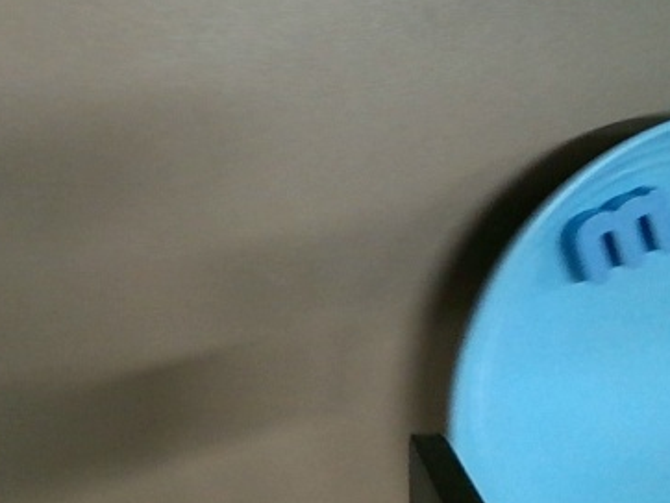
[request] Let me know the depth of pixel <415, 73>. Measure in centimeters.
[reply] 23.3
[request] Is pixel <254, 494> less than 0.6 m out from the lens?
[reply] Yes
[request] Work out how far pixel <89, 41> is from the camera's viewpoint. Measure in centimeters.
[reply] 20.6
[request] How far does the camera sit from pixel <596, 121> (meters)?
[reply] 0.253
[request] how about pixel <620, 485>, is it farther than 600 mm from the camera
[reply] No
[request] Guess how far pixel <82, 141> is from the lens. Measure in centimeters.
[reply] 21.2
